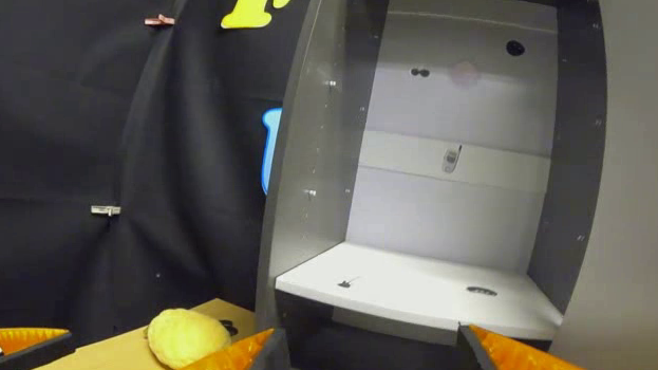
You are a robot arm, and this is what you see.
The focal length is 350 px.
what depth is the cabinet at (430, 289) at
A rough figure will do.
Answer: Looks like 394 mm.
camera to the surface at (200, 280) distance pls
A rough figure will do.
Answer: Approximately 817 mm.
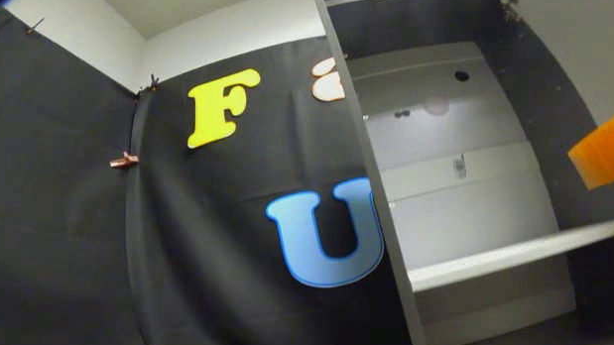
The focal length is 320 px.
what depth is the surface at (488, 263) at
A rough figure will do.
Answer: Looks like 314 mm.
camera to the surface at (445, 18) distance pls
A rough figure will do.
Answer: Approximately 635 mm.
